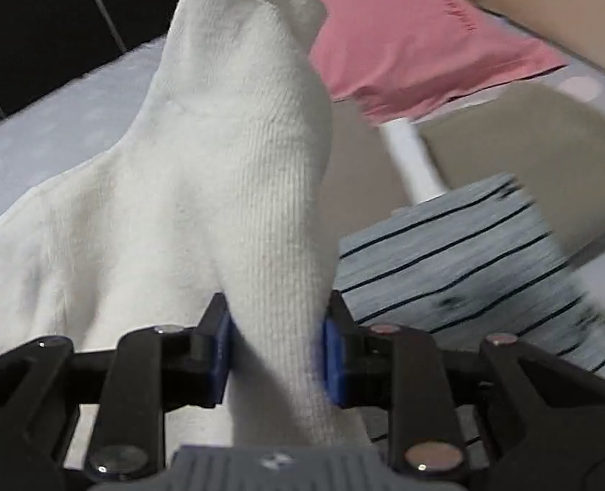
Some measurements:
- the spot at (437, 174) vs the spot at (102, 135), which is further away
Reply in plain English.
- I think the spot at (102, 135).
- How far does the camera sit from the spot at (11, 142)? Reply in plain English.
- About 140.3 cm.
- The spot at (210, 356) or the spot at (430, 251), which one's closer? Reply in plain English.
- Closer: the spot at (210, 356)
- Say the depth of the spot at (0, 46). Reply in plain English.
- I'd estimate 225.1 cm.
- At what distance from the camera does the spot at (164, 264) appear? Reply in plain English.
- 15.6 cm or so.
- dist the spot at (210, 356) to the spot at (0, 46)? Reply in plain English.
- Best guess: 280.1 cm.
